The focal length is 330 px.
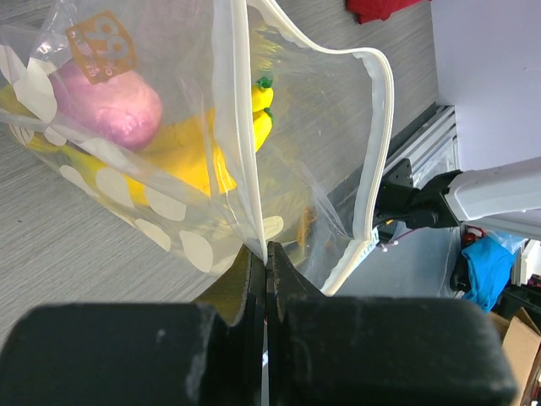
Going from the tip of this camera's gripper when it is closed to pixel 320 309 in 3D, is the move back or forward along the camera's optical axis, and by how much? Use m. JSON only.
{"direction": "back", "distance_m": 0.115}

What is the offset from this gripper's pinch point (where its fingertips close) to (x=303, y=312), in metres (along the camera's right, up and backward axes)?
(0.007, 0.007, 0.114)

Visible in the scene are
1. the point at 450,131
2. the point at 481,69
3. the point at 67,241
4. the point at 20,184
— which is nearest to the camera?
the point at 20,184

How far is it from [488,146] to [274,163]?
0.566m

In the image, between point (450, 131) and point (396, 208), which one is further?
point (450, 131)

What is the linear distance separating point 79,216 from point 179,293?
0.143 m

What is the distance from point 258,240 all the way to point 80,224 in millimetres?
251

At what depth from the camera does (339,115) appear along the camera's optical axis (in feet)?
1.630

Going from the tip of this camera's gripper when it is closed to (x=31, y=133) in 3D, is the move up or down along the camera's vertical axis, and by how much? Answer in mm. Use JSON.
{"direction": "up", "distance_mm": 74}

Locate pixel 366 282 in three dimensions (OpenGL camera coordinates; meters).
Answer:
(0.184, -0.149, -0.641)

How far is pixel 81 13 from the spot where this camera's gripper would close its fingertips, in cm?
25.8

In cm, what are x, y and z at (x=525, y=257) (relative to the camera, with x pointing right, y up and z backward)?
(91.1, -18.8, -117.6)

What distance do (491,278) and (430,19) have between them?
64.3 cm

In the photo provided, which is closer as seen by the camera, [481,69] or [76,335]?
[76,335]

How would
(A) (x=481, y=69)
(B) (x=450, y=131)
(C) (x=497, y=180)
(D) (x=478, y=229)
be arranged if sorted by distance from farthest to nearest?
1. (D) (x=478, y=229)
2. (B) (x=450, y=131)
3. (A) (x=481, y=69)
4. (C) (x=497, y=180)

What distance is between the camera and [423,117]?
680mm

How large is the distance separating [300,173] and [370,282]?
0.308m

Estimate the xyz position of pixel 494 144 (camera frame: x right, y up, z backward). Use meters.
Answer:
(0.487, 0.133, -0.717)

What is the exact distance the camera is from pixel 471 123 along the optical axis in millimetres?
726

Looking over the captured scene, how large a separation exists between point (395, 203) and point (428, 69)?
289 mm

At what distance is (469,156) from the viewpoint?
2.527 feet

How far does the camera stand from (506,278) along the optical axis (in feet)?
2.865

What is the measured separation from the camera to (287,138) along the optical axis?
0.442 metres

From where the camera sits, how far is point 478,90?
0.674 m

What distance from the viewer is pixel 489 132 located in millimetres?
709

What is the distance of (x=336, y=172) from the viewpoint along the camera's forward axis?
20.43 inches

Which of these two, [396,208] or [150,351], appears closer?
[150,351]
